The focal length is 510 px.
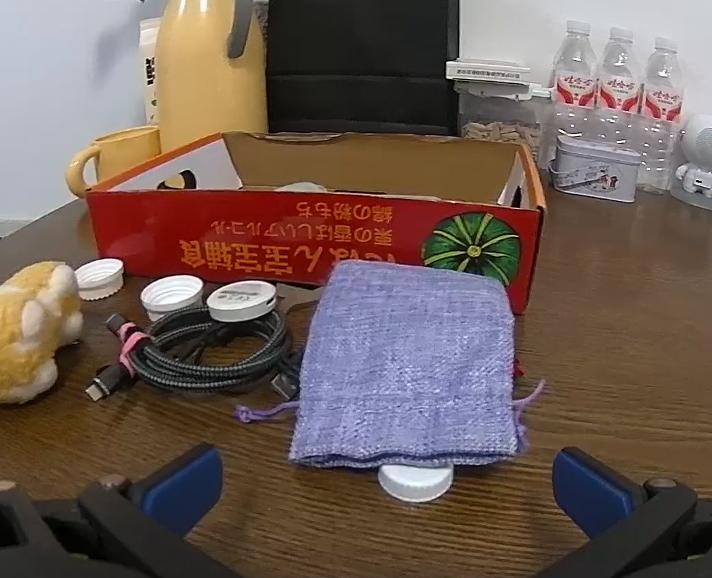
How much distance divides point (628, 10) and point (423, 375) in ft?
2.19

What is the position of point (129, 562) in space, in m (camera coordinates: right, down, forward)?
(-0.036, 0.041, 0.065)

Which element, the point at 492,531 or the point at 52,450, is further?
the point at 52,450

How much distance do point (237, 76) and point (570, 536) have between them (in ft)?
1.84

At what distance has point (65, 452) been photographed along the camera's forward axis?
0.666 feet

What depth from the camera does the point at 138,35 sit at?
803 millimetres

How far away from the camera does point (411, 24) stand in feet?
1.88

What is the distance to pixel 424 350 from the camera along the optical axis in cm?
21.4

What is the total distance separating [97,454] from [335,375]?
118mm

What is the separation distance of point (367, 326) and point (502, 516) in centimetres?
10.5

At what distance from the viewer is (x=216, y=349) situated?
278 mm

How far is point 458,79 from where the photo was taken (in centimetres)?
54.4

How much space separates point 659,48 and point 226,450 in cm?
70.9

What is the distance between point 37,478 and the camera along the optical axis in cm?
18.7

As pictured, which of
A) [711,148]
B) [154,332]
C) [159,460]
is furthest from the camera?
[711,148]

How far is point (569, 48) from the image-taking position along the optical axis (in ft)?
1.98

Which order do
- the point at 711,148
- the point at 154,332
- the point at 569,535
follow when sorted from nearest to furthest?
the point at 569,535, the point at 154,332, the point at 711,148

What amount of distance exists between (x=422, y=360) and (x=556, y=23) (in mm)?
628

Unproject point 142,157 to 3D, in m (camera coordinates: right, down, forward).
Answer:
(-0.272, -0.170, 0.591)

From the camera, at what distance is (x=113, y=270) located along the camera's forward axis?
0.35 m

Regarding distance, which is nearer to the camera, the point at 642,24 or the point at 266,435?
the point at 266,435

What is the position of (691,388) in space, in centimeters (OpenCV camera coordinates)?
(18.7, 5.3, 23.4)
